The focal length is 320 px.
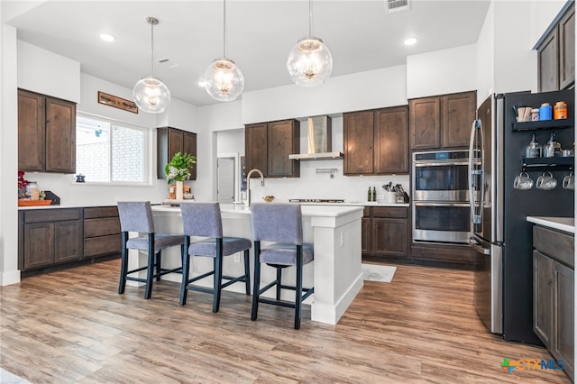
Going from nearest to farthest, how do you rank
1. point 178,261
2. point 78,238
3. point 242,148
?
point 178,261 → point 78,238 → point 242,148

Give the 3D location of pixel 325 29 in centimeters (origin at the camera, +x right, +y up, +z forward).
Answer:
(45, 199, 397)

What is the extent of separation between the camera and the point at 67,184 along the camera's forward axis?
505cm

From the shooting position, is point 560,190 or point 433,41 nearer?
point 560,190

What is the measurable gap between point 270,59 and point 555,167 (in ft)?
12.6

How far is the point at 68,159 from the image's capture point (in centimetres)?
477

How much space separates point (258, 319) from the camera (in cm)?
271

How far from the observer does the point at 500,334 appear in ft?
7.75

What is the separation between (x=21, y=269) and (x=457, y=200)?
5.65 meters

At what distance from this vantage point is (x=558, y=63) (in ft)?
9.17

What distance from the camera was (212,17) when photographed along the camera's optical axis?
3.69m

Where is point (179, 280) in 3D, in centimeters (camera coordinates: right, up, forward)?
(-127, -104, 381)

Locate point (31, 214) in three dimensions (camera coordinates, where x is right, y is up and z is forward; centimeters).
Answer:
(-325, -28, 409)

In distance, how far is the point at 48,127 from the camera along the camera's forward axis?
4.48m

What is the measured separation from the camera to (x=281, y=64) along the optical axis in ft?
16.6

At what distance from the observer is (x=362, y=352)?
7.05 ft

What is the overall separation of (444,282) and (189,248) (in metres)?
2.91

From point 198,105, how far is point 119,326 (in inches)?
219

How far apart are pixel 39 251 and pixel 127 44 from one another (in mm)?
2944

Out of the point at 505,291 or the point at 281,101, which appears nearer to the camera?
the point at 505,291

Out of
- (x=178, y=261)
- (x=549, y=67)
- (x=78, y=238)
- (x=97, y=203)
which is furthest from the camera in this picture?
(x=97, y=203)

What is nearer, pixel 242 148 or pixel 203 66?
pixel 203 66

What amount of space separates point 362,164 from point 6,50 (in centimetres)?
494
